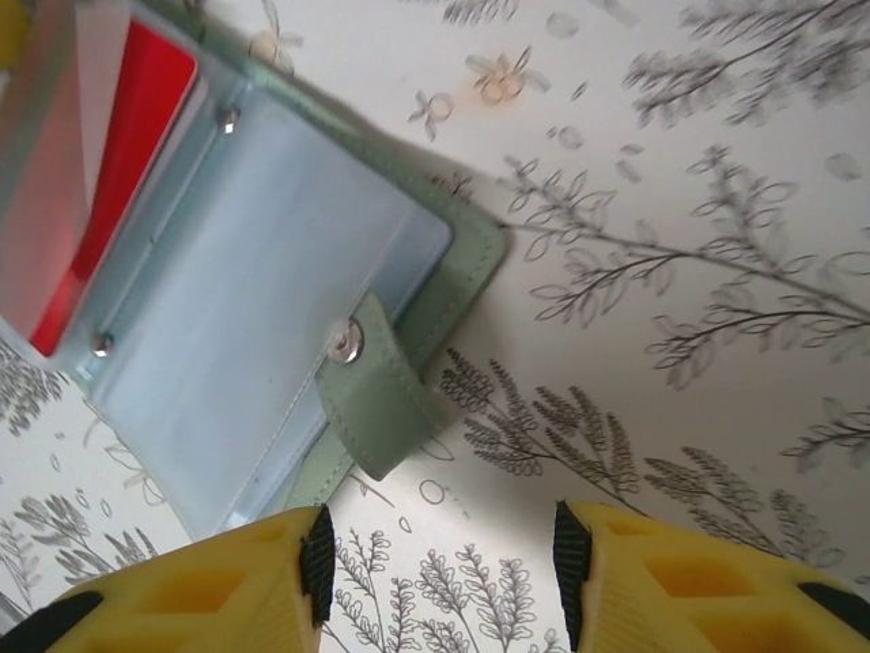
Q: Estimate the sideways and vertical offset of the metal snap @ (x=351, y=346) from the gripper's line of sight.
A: 2.0 centimeters left; 2.0 centimeters up
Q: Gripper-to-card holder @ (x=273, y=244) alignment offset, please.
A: 4.2 centimeters left; 3.4 centimeters up
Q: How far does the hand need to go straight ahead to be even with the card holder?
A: about 5.9 centimeters
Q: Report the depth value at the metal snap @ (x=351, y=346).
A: about 11.4 centimeters
